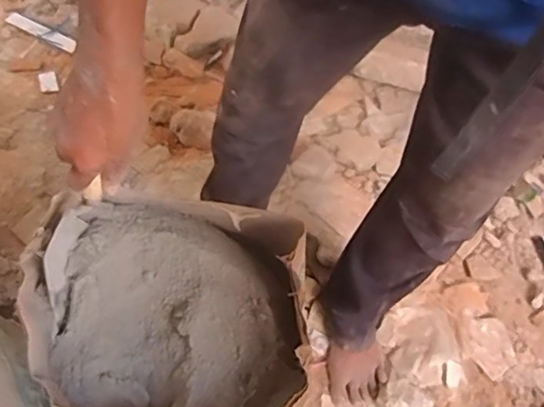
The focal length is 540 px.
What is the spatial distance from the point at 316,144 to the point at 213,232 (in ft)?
2.172

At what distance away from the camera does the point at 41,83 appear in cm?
124.7

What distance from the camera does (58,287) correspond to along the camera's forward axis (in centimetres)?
53.2

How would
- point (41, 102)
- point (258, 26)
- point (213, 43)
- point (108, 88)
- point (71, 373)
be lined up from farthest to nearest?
point (213, 43) → point (41, 102) → point (258, 26) → point (71, 373) → point (108, 88)

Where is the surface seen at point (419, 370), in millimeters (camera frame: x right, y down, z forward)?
(255, 293, 1045)

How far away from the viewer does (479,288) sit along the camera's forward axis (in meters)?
1.146

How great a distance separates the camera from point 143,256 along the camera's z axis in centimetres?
59.4

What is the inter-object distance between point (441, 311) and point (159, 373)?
2.329 ft

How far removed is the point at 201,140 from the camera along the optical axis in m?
1.197

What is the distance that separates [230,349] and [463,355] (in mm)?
674

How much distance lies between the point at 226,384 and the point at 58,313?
18.0cm

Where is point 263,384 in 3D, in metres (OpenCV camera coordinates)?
(-0.012, 0.168, 0.533)

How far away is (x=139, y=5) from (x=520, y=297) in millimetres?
998

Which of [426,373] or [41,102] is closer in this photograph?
[426,373]

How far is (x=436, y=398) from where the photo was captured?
1.026 meters

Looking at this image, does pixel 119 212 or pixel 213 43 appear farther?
pixel 213 43

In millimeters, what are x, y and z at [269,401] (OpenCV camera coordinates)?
(-6, 184, 536)

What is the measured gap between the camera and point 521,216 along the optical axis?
4.166 feet

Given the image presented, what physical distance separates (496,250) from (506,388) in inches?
10.87

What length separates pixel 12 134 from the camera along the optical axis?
1.144m

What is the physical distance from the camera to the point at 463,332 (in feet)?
3.614

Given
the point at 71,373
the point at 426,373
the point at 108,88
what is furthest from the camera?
the point at 426,373

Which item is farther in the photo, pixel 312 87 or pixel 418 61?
pixel 418 61
